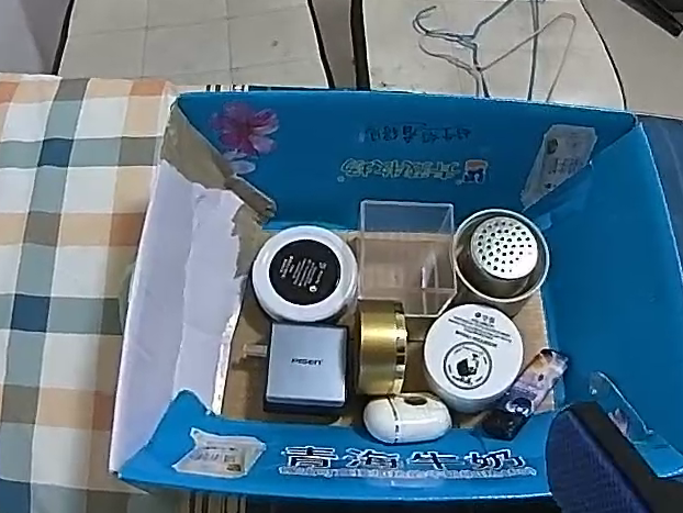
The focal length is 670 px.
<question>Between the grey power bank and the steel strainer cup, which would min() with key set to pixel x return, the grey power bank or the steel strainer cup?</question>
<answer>the grey power bank</answer>
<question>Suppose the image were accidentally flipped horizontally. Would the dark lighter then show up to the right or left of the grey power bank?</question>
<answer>left</answer>
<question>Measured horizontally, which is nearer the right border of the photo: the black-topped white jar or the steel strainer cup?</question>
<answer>the steel strainer cup</answer>
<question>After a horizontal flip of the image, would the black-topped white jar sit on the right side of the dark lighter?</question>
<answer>yes</answer>
